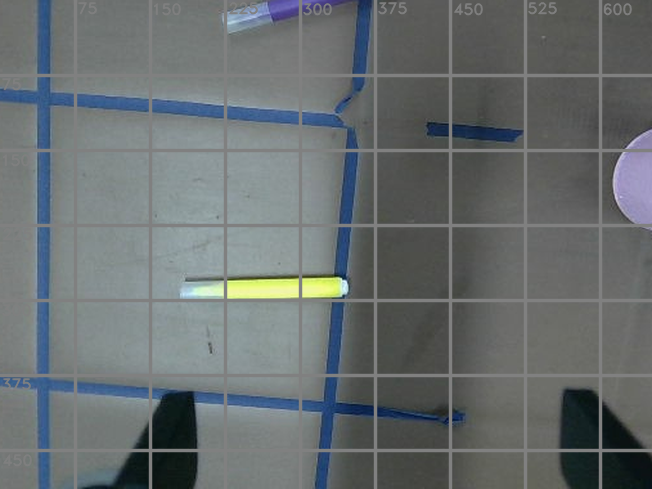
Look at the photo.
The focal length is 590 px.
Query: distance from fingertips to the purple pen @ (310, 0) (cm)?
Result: 33.9
